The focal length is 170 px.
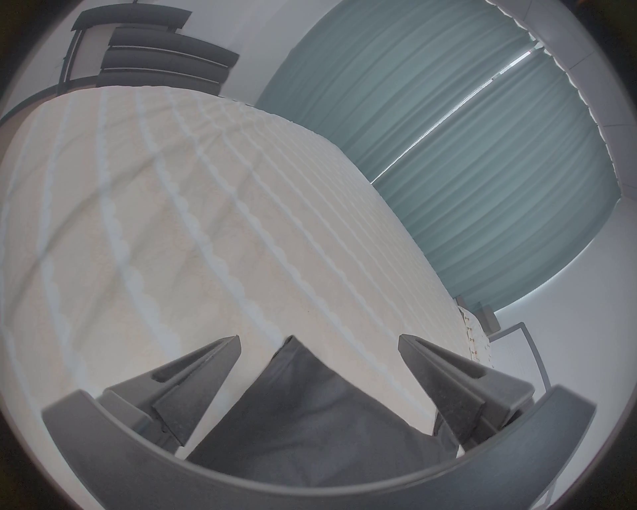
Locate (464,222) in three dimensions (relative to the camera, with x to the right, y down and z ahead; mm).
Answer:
(1168, -262, 1100)

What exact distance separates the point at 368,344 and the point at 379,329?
0.048m

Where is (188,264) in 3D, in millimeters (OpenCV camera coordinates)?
(-123, 8, 141)

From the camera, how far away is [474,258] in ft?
3.781

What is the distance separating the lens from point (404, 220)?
4.366 feet

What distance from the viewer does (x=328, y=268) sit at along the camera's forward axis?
0.277 meters

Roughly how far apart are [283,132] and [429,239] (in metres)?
1.340

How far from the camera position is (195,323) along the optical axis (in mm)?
121

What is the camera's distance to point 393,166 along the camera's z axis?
1208mm

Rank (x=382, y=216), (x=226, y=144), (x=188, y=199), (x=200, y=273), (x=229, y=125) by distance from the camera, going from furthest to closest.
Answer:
(x=382, y=216)
(x=229, y=125)
(x=226, y=144)
(x=188, y=199)
(x=200, y=273)

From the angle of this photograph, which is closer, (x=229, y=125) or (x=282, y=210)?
(x=282, y=210)

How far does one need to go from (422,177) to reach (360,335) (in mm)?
1368

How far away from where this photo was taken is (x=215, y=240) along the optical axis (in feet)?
0.568

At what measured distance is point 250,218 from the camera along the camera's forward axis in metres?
0.224

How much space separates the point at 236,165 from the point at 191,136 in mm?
101

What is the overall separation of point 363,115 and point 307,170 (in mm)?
1218

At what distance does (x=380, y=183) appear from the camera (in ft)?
4.299

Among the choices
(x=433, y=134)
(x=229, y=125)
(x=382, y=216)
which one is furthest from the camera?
(x=433, y=134)

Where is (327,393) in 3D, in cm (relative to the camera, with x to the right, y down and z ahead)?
(1.0, 14.5, 15.1)

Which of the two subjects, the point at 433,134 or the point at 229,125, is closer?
the point at 229,125

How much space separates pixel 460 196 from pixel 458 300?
0.903 m

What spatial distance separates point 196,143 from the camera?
0.220m

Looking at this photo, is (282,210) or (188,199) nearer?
(188,199)
